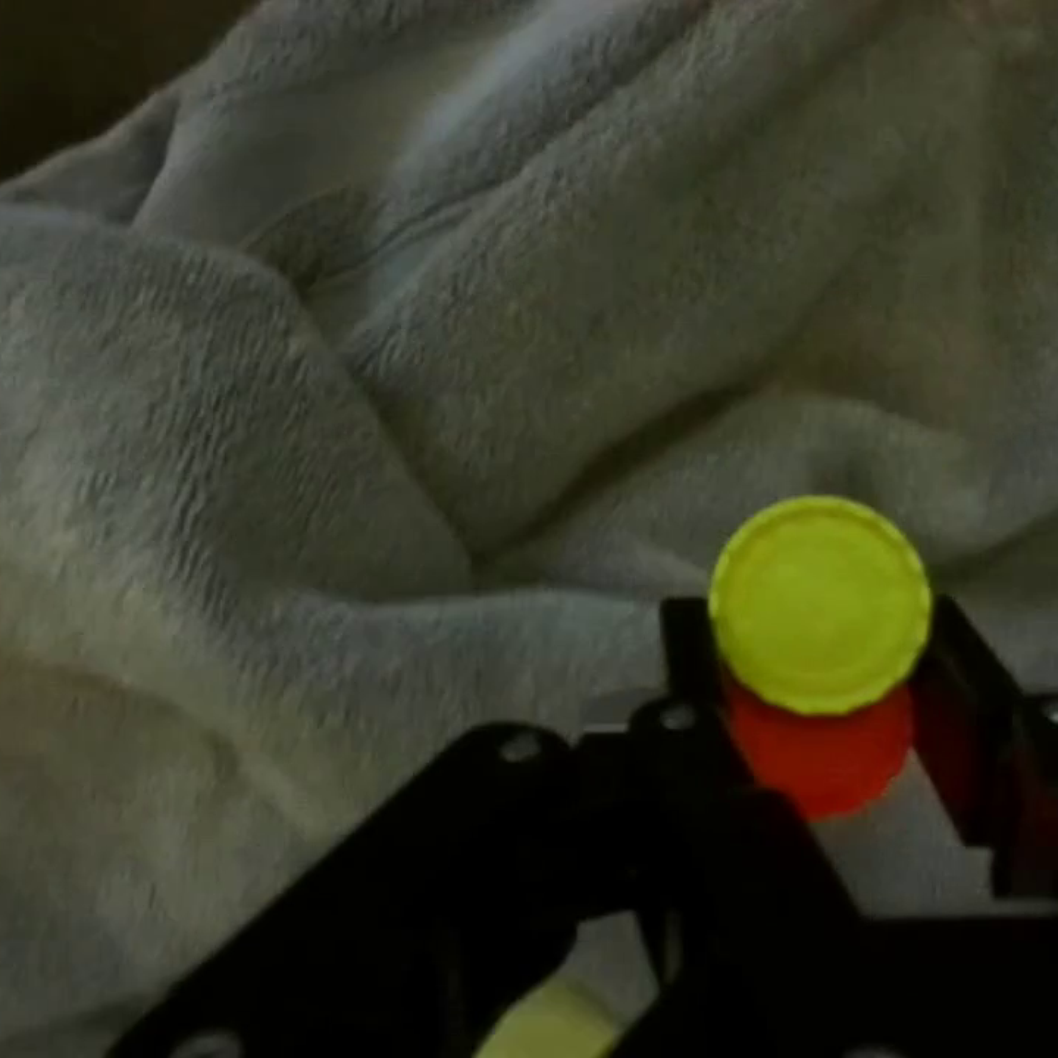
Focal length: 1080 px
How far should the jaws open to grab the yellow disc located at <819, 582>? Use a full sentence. The width of the yellow disc located at <819, 582> is 3.3 centimeters.
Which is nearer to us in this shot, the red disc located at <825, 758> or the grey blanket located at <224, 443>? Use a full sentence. Between the red disc located at <825, 758> and the grey blanket located at <224, 443>, the one that comes first in depth is the red disc.
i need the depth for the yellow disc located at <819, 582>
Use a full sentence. The yellow disc located at <819, 582> has a depth from the camera of 16.2 centimeters.
